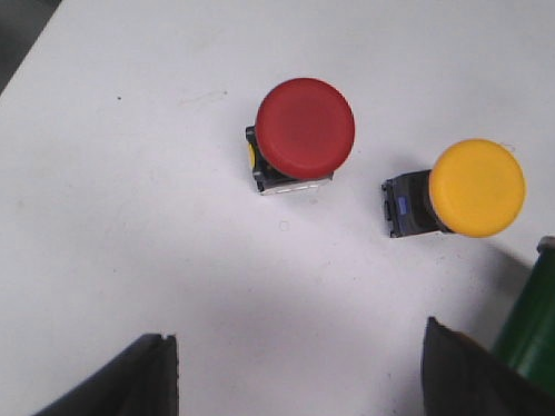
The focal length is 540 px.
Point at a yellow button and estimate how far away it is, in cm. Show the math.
Position in the image: (476, 182)
Opposite edges: (477, 139), (477, 236)
Size in the image = 236 - 139 = 97 px
Actual size ≈ 3.8 cm
Depth = focal length · actual size / size in the image = 540 · 3.8 / 97 = 21.2 cm
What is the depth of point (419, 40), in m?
0.29
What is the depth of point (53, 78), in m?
0.27
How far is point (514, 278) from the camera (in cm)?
29.3
